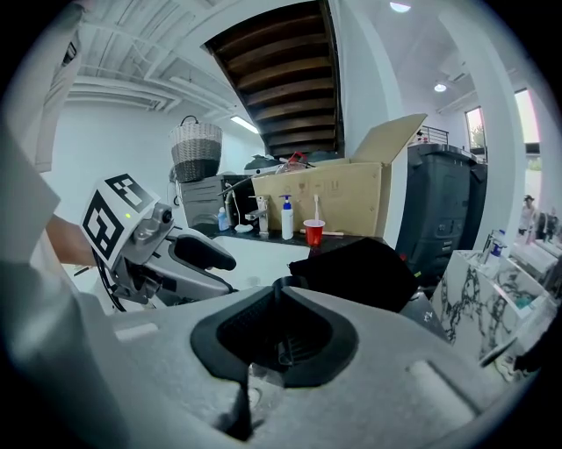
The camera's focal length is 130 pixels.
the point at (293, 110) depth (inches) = 58.6
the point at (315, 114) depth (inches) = 61.1
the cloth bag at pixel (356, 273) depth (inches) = 12.1
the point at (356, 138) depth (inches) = 45.0
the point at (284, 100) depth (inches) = 55.3
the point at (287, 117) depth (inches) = 65.7
